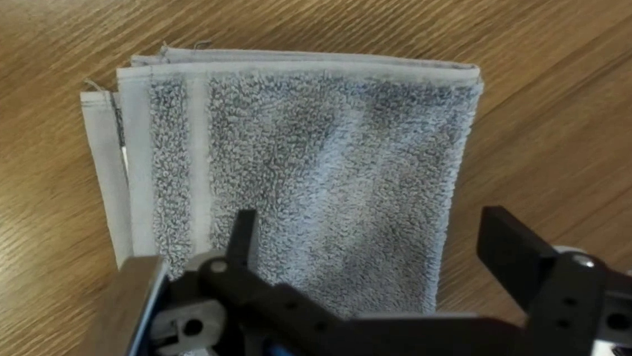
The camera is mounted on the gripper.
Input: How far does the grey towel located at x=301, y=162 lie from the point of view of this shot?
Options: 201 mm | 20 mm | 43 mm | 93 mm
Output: 201 mm
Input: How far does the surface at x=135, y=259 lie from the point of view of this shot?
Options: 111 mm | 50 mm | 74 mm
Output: 111 mm
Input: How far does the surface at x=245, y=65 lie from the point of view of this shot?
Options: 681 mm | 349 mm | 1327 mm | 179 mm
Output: 179 mm
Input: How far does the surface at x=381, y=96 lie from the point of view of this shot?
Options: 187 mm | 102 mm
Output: 187 mm
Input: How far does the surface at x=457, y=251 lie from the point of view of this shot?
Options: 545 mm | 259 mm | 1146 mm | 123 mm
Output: 259 mm
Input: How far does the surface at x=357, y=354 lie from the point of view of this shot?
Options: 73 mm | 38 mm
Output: 73 mm
